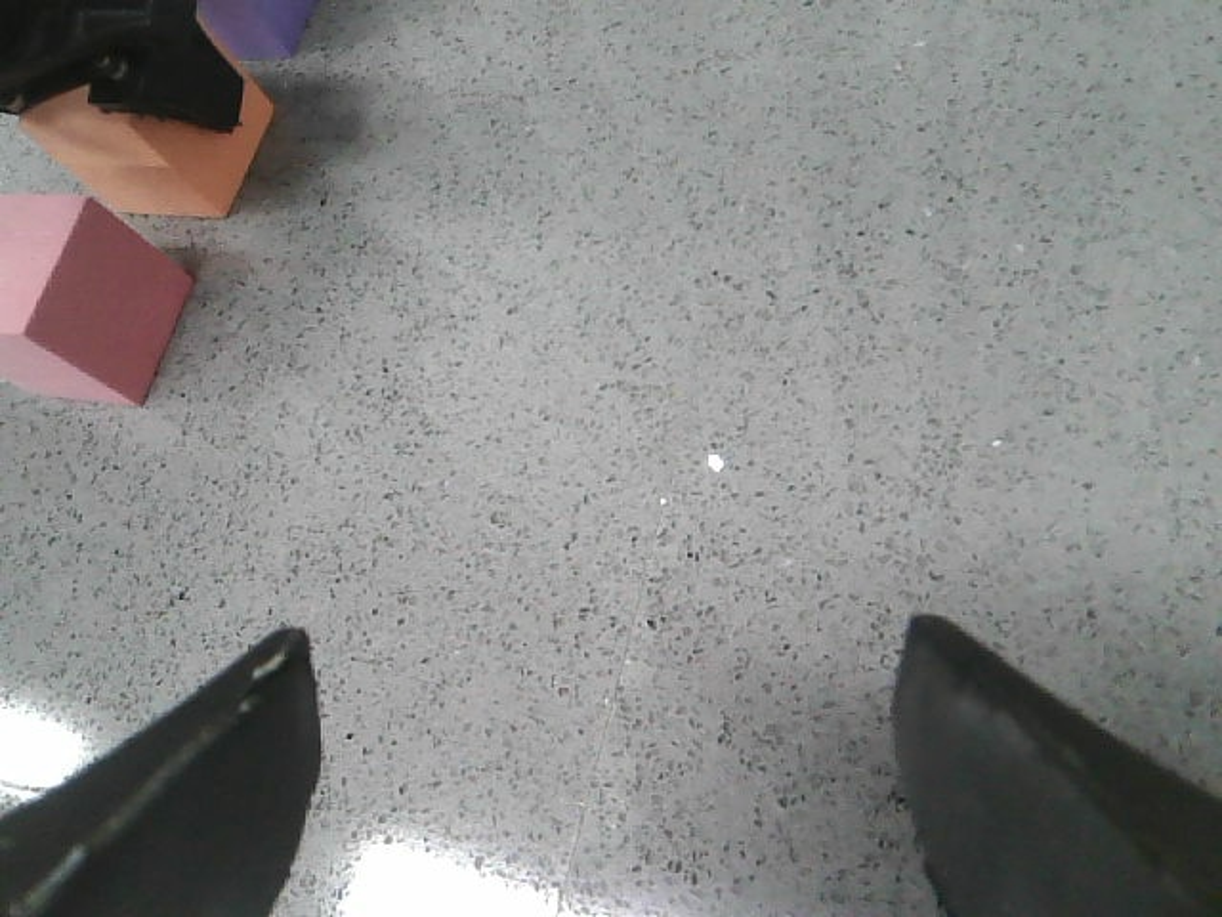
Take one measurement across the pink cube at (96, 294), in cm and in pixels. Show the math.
Actual size ≈ 7.7 cm
Edge pixels: (96, 203), (96, 400)
Apparent size = 400 - 203 = 197 px
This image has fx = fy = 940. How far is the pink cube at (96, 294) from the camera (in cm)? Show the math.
Depth = focal length × actual size / apparent size = 940 × 7.7 / 197 = 36.7 cm
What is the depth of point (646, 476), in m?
0.31
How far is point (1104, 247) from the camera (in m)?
0.30
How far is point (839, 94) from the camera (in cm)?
34.7
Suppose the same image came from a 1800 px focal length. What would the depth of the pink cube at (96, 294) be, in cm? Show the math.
Depth = focal length × actual size / apparent size = 1800 × 7.7 / 197 = 70.4 cm
